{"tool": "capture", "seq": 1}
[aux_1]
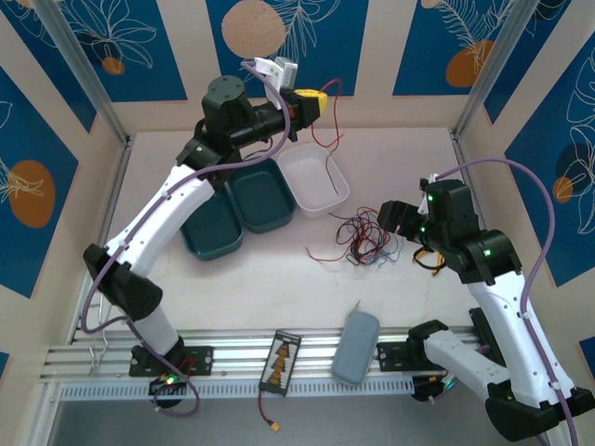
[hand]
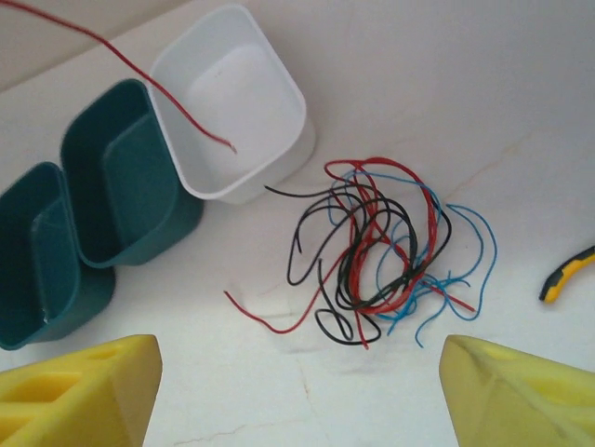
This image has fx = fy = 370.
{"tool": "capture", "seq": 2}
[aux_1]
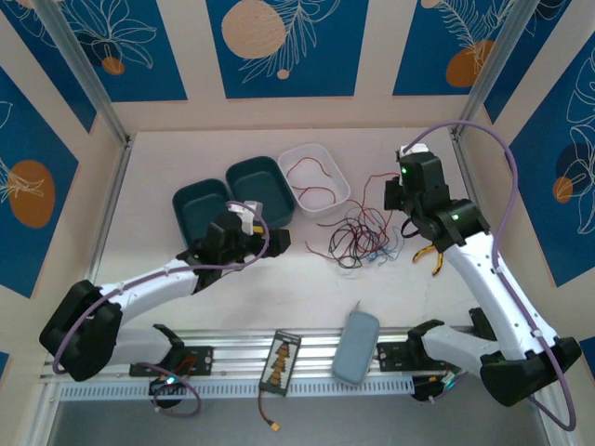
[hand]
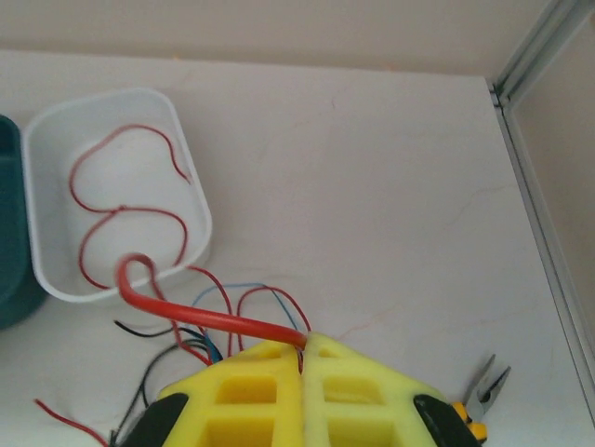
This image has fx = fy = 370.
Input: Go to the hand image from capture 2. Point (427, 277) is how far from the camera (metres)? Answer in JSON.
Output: {"result_m": 0.413}
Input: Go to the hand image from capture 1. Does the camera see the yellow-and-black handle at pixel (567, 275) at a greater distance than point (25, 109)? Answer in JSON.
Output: {"result": false}
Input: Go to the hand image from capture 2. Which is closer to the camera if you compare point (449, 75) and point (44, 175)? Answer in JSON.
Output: {"result": "point (44, 175)"}
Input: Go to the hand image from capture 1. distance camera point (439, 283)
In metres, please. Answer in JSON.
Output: {"result_m": 0.331}
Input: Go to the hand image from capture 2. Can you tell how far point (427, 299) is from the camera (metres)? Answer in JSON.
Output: {"result_m": 0.401}
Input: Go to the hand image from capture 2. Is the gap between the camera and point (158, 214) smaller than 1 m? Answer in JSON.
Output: {"result": true}
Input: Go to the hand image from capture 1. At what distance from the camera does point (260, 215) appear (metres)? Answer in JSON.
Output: {"result_m": 0.431}
